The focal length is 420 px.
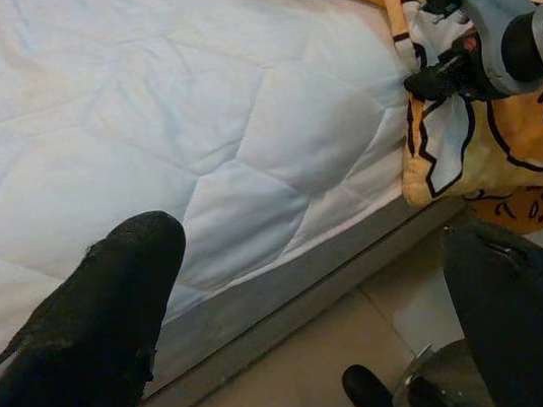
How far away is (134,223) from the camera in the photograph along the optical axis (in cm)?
8.9

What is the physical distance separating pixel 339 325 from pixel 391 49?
1.958ft

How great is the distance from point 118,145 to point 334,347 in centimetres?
64.0

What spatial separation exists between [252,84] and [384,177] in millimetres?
152

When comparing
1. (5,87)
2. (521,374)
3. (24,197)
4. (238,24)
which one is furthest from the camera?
(238,24)

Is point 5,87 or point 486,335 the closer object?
point 486,335

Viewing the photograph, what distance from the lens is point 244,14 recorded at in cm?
36.4

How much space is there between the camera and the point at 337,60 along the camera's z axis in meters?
0.353

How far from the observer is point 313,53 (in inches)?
13.86

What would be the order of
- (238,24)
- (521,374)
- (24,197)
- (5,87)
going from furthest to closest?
(238,24)
(5,87)
(24,197)
(521,374)

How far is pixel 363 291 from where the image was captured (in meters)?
0.861

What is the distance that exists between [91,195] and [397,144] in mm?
266

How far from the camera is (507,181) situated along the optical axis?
0.452 meters

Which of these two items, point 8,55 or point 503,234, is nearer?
point 503,234

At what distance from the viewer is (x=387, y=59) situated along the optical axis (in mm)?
361

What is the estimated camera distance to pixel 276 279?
41.5 centimetres

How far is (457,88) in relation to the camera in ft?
1.106

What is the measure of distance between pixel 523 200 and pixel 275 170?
42.8cm

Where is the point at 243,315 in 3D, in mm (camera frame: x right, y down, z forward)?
(-31, 122, 451)

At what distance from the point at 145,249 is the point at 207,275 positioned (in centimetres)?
25.7

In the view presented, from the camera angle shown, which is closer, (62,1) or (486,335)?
(486,335)

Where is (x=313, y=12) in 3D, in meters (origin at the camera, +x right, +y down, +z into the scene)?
(0.037, -0.171, 0.371)

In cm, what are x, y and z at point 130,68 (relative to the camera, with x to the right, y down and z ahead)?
(-11.1, -10.6, 32.6)
